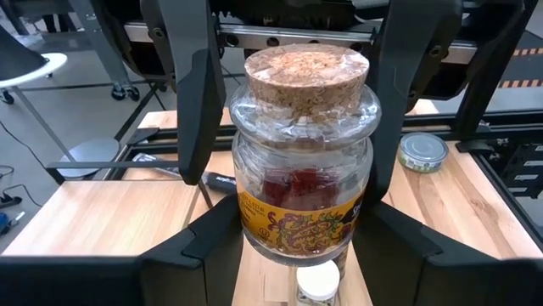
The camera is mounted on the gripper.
Stretching a string straight from the camera to each, which of the white-lidded jar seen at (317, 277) or the cork needs less string?
The cork
If the gripper ignored the item closer to the image's top edge, which of the cork or the white-lidded jar would it pick?
The white-lidded jar
Suppose the cork and the white-lidded jar were aligned directly in front of the lens, one behind the other. Which would be hidden, the white-lidded jar or the cork?
The white-lidded jar
